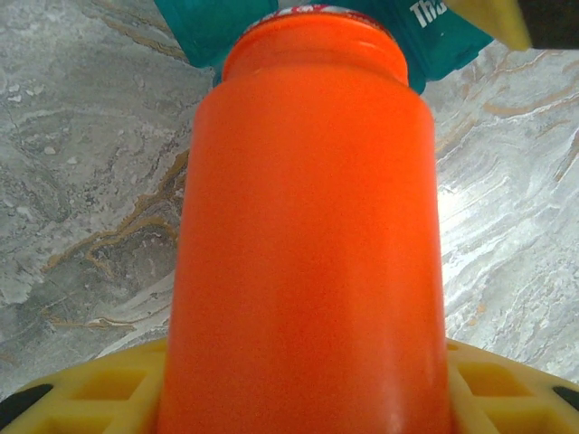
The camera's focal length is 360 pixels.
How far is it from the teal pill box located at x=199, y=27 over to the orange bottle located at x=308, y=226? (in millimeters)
62 mm
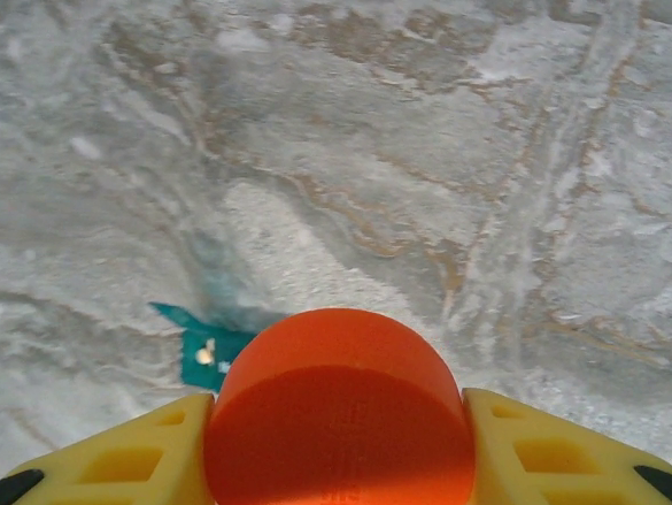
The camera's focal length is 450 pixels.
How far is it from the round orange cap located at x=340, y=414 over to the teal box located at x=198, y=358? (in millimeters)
267 mm
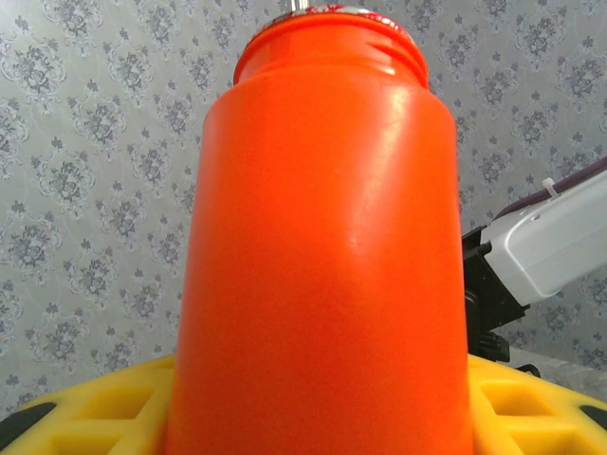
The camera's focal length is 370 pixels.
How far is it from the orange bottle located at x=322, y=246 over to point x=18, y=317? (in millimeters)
523 mm
